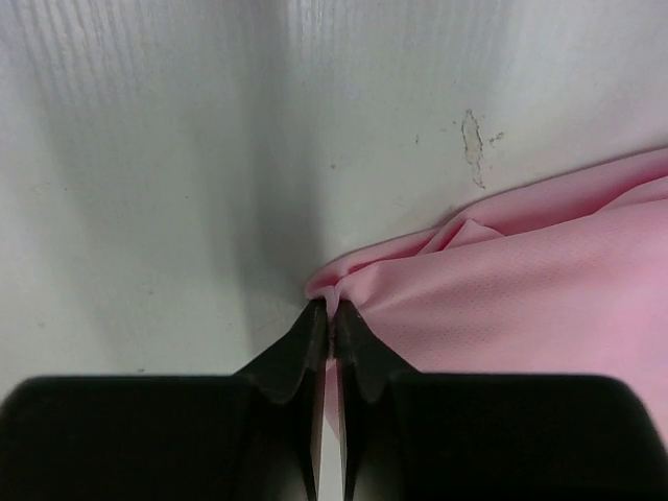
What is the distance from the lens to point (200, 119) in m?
0.11

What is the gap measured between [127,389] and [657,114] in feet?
0.58

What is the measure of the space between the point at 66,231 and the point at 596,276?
17.6 centimetres

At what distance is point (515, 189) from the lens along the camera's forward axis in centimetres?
14.2

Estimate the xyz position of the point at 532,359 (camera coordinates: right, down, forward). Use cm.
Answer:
(8.4, 4.6, 16.9)

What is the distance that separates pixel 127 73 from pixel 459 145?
0.311ft

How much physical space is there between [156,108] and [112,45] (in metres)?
0.02

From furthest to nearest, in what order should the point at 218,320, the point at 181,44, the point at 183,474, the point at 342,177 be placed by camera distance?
the point at 218,320 → the point at 342,177 → the point at 181,44 → the point at 183,474

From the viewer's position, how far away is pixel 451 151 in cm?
12.9

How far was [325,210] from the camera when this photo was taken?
13.0 cm

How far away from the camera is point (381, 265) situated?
14.2 cm

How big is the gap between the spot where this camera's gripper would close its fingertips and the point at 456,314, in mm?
46

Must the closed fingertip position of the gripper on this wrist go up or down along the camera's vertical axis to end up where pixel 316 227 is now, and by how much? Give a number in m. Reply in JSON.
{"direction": "up", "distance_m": 0.028}

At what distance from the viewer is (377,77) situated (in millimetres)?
111

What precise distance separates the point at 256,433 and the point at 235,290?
10.2 cm

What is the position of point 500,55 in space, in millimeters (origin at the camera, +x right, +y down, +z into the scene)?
(48, -55, 115)

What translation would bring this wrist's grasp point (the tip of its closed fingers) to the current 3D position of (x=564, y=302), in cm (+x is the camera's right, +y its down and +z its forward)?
(8.8, -0.1, 0.5)

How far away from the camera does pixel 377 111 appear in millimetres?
116

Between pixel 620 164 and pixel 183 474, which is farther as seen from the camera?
pixel 620 164

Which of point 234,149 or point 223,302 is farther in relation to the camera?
point 223,302

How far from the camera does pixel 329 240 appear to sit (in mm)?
138

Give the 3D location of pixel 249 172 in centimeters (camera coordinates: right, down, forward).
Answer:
(-2.3, -2.2, 11.8)

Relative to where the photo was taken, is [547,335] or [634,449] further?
[547,335]

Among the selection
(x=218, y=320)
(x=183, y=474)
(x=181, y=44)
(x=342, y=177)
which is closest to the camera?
(x=183, y=474)

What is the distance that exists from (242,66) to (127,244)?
0.06m

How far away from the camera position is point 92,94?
0.320ft

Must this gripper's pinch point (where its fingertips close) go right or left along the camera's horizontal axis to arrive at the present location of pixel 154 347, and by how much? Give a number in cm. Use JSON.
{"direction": "left", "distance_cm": 6.3}
